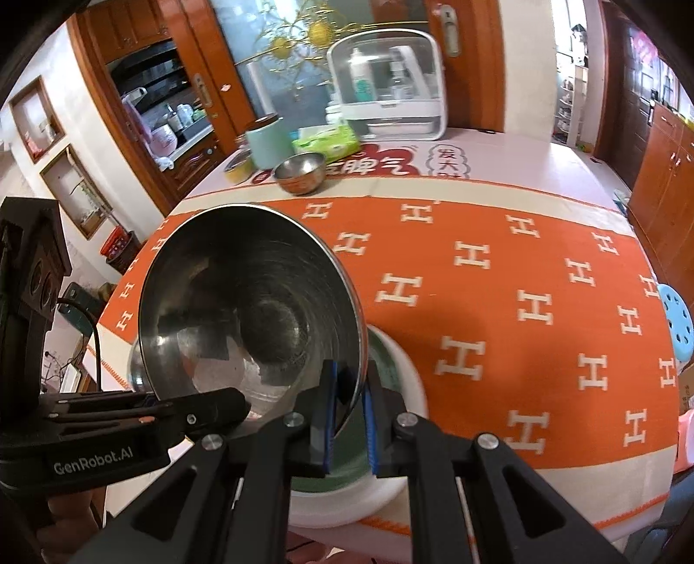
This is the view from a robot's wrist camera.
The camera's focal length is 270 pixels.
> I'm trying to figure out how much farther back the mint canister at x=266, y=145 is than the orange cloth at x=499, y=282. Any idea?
About 0.259 m further away.
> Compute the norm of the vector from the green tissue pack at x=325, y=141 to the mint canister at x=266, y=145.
approx 0.156 m
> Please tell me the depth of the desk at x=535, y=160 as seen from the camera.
About 0.442 m.
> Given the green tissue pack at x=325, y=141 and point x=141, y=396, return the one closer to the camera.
Point x=141, y=396 is the nearer one.
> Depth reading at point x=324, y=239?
I'd estimate 0.403 m.
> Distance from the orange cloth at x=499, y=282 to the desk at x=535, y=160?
Estimated: 0.418 m.
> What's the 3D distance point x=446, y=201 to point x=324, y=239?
Roughly 0.212 m in a straight line.
